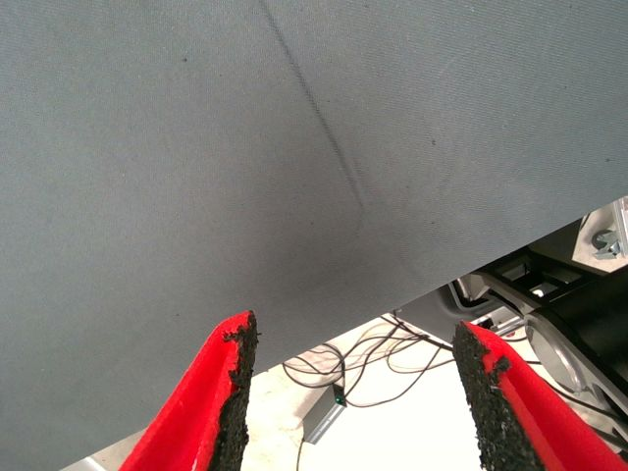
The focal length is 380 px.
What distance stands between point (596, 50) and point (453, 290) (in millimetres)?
744

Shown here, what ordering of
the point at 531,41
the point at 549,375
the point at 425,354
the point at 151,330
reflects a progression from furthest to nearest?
the point at 425,354 > the point at 549,375 > the point at 151,330 > the point at 531,41

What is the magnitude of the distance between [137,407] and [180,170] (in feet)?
0.508

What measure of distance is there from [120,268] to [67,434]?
4.92 inches

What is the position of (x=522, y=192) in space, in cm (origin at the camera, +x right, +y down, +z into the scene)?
(11.7, -2.7, 21.9)

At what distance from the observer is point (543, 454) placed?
0.063m

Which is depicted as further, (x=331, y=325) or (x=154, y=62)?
(x=331, y=325)

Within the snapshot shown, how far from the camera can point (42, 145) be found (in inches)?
7.01

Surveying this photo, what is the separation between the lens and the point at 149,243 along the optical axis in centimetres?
20.2

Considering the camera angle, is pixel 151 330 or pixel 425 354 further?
pixel 425 354

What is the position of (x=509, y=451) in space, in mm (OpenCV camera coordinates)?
(35, 40, 70)

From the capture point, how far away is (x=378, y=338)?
49.07 inches

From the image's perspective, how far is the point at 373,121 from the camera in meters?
0.194

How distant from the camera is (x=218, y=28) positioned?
0.557 ft

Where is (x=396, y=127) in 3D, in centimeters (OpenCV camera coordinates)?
(3.9, -5.8, 19.6)

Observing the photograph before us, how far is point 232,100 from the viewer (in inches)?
7.15

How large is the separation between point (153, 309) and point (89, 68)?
0.413 ft

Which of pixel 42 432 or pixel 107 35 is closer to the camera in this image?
pixel 107 35

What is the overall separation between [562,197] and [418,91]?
0.111 metres

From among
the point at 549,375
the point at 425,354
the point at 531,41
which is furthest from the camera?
the point at 425,354

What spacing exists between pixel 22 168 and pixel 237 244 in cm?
10.8

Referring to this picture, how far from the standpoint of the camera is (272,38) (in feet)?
0.571

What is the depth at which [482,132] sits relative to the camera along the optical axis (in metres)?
0.203
